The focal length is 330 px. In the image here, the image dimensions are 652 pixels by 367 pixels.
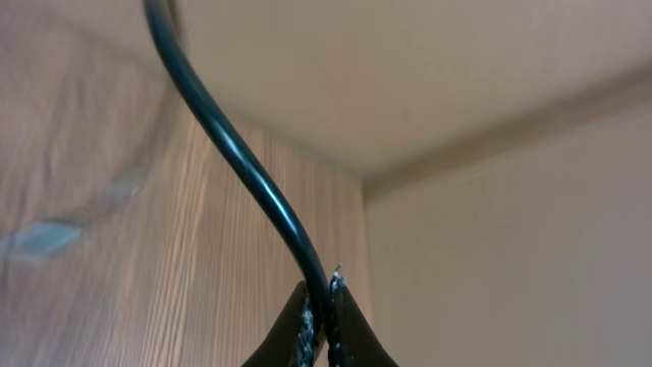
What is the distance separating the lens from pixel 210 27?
42.3cm

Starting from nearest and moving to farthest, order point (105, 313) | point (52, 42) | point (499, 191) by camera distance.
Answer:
point (105, 313) → point (52, 42) → point (499, 191)

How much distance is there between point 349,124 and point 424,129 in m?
0.142

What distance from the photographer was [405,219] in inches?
26.12

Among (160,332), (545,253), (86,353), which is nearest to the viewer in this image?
(86,353)

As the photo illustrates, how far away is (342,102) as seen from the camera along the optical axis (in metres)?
0.552

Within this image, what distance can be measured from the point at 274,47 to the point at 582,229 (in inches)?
19.74

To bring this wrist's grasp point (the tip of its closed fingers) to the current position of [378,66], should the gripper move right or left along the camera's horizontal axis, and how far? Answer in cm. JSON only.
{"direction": "right", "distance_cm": 7.6}

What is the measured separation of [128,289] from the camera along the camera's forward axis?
13.47 inches

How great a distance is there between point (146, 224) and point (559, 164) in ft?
1.939

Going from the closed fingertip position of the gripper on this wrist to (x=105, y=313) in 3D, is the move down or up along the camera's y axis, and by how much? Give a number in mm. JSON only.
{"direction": "down", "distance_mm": 93}

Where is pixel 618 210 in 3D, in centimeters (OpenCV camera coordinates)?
(39.5, 3.6, 44.4)

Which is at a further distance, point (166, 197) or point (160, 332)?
point (166, 197)

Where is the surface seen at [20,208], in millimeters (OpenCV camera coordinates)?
(-282, 22, 301)

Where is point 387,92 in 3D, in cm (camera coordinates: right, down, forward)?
(9.7, -14.9, 53.6)

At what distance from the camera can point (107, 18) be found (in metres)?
0.411

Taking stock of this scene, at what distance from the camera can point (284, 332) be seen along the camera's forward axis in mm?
64

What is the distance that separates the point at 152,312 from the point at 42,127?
0.221 m

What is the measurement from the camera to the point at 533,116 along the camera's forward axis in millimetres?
565

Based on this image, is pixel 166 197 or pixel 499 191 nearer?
pixel 166 197

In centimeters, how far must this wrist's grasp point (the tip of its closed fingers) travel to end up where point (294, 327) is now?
2.9

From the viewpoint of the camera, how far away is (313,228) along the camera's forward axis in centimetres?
58.8

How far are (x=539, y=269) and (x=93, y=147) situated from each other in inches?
23.91

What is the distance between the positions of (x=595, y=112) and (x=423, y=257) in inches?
14.07

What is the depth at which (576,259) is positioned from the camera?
0.457 meters

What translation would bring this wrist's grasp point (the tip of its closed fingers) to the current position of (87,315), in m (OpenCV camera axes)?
(-0.226, 0.090, 0.214)

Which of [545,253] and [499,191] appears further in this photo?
[499,191]
